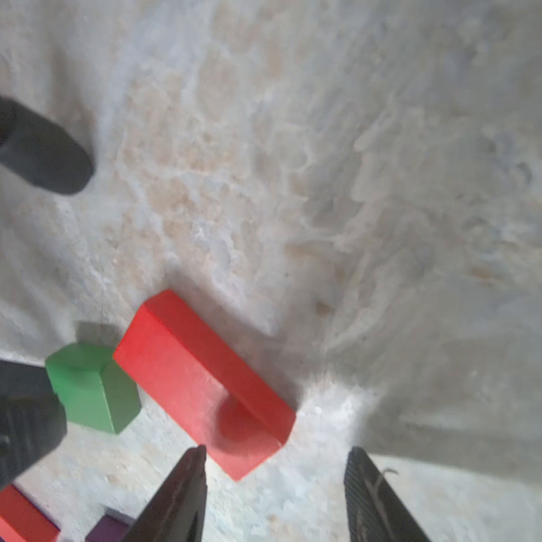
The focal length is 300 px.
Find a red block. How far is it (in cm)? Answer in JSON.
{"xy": [173, 354], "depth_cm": 9.8}
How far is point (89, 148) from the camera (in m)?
0.10
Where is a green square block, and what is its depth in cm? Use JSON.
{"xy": [97, 392], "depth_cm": 11.8}
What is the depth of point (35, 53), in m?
0.10
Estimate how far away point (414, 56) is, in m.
0.07
